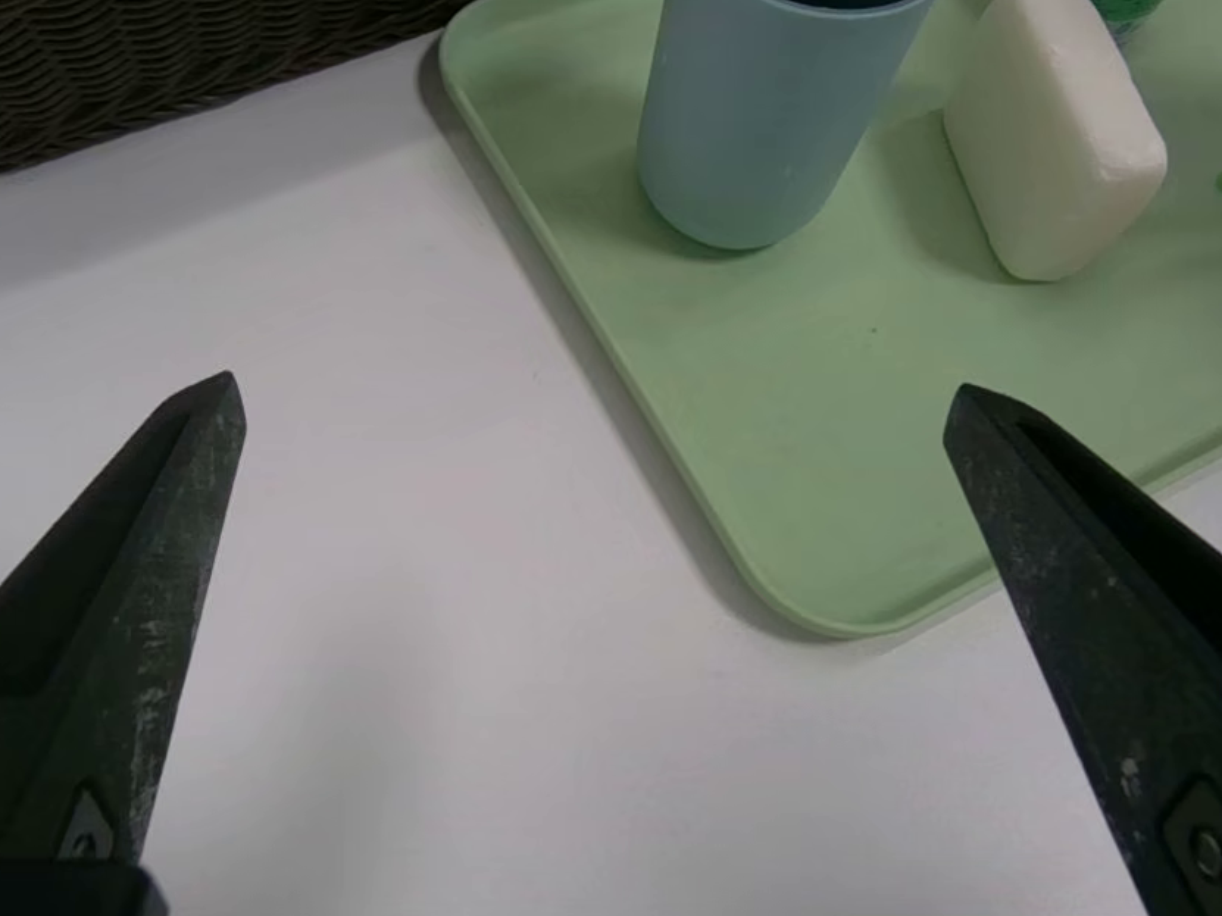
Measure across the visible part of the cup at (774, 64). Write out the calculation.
Real span: about 6.6 cm
Opposite edges: (656, 42), (890, 87)
Apparent span = sqrt((890 - 656)^2 + (87 - 42)^2) = 238 px
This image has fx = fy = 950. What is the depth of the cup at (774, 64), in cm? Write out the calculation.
Distance from the camera = focal length * real span / apparent span = 950 * 6.6 / 238 = 26.3 cm
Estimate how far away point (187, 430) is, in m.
0.107
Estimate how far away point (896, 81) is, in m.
0.362
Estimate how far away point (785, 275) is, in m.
0.319
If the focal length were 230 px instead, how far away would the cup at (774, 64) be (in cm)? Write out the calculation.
Distance from the camera = focal length * real span / apparent span = 230 * 6.6 / 238 = 6.4 cm
